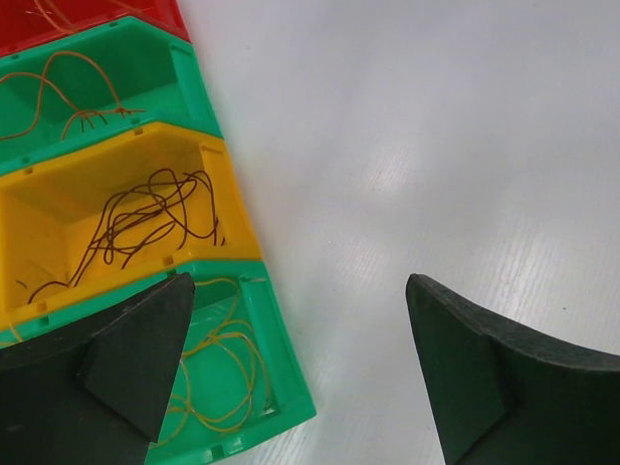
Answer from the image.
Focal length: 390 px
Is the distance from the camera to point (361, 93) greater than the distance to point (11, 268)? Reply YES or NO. YES.
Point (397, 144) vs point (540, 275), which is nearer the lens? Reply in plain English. It looks like point (540, 275) is nearer.
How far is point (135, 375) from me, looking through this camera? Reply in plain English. Looks like 103 mm.
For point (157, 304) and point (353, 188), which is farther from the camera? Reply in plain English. Point (353, 188) is more distant.
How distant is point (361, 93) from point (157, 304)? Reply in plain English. I get 332 mm.
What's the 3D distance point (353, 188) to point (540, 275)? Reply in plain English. approx 171 mm
